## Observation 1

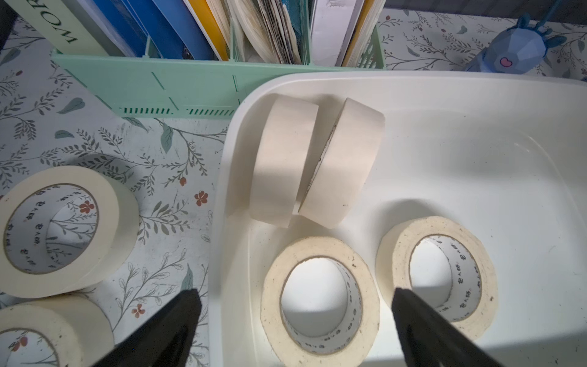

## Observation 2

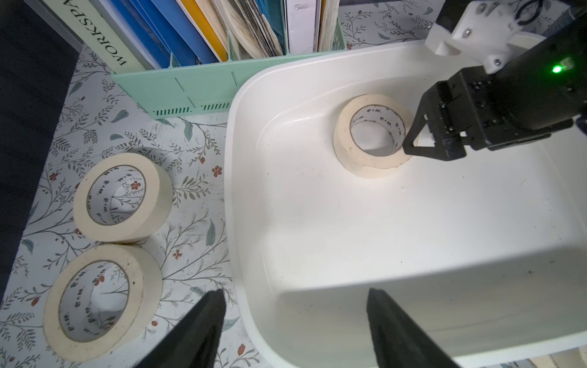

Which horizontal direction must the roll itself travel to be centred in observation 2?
right
